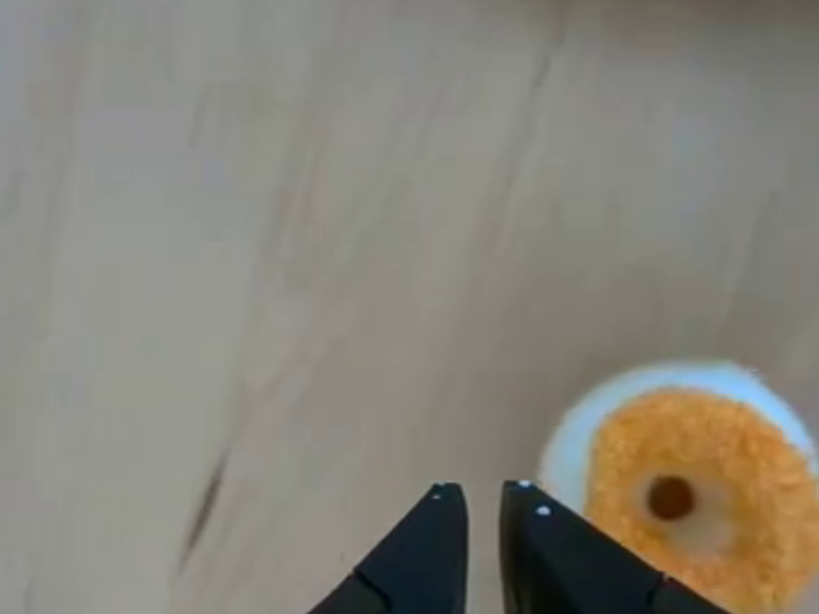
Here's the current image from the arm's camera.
Operator: How far is the orange mini donut seen at (x=684, y=492) displaced sideways from the gripper fingers? Report lengths in millimetres.
Robot: right 40 millimetres
Operator: Along the approach direction, how far must the gripper still advance to reach the orange mini donut seen at (x=684, y=492)? Report lengths in millimetres.
Robot: 16 millimetres
